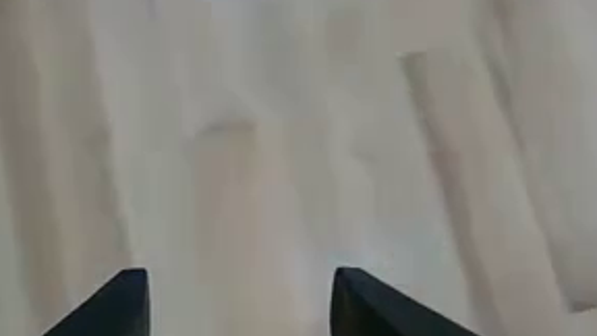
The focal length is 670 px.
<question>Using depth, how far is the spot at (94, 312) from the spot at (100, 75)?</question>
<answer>approx 35.7 cm</answer>
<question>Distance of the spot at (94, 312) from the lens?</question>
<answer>Somewhere near 8.4 cm.</answer>
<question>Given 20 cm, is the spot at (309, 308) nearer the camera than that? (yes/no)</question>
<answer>No.</answer>
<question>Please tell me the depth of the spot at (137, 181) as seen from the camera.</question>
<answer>Around 39.9 cm.</answer>
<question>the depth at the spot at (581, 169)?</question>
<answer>It's roughly 37.1 cm from the lens.</answer>
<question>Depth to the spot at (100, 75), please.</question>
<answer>It's about 41.8 cm away.</answer>
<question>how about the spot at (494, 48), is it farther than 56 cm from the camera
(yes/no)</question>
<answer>No.</answer>
